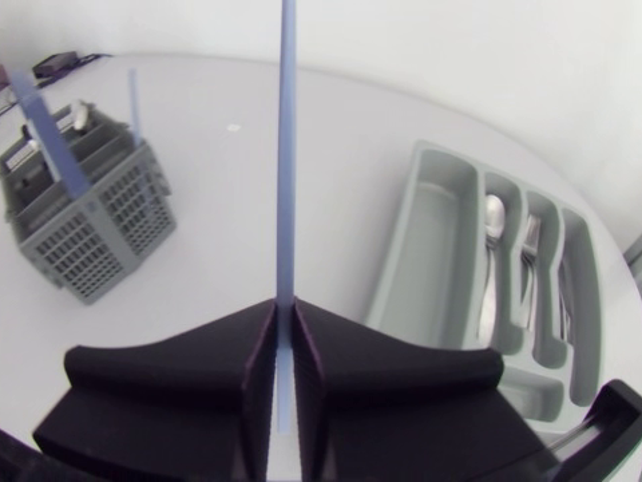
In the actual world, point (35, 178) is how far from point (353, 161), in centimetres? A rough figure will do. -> My estimate is 42 centimetres.
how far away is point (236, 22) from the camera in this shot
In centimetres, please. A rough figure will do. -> Roughly 54 centimetres.
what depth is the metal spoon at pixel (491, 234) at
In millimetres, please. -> The metal spoon at pixel (491, 234) sits about 329 millimetres away.
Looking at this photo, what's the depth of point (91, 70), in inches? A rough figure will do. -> It's roughly 25 inches from the lens.
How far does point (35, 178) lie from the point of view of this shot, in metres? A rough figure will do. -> The depth is 0.23 metres.
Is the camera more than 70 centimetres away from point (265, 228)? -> no
